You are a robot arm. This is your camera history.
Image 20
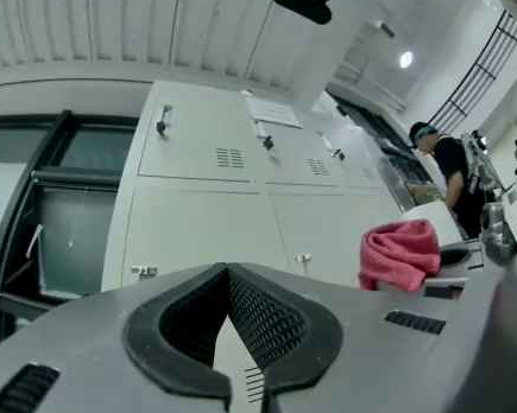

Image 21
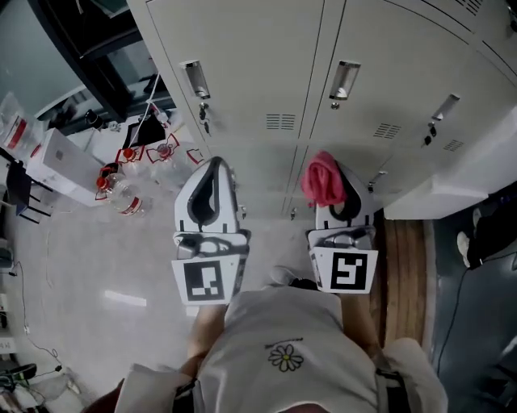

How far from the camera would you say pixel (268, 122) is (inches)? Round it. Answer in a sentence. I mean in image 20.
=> Pixel (268, 122) sits about 23 in away.
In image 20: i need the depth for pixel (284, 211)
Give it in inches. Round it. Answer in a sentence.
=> It's 16 in away.
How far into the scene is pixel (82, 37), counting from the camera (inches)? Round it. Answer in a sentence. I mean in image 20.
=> Its depth is about 24 in.
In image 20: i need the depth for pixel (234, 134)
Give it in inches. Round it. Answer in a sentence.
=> It's roughly 19 in from the lens.
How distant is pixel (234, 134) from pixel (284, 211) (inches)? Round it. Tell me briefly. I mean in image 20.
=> About 10 in, straight-line.
